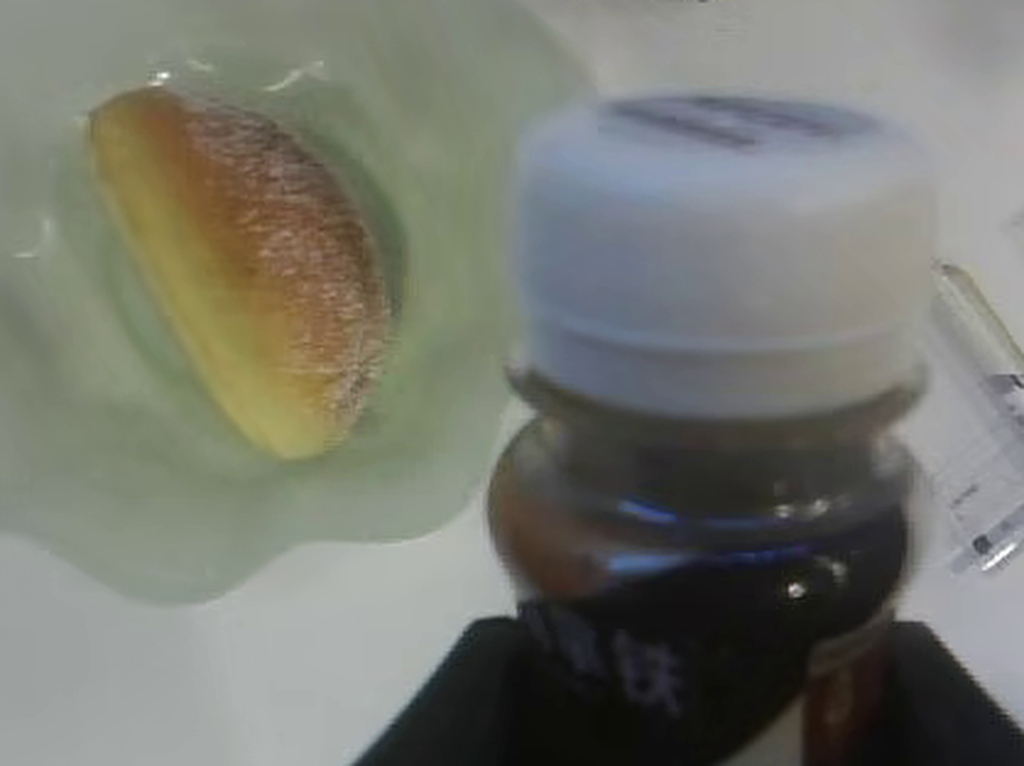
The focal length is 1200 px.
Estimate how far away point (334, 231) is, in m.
0.344
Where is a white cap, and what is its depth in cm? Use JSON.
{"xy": [721, 260], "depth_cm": 7.9}
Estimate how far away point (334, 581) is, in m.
0.380
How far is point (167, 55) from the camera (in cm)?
38.8
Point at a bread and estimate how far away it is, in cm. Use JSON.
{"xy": [248, 243], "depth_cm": 33.4}
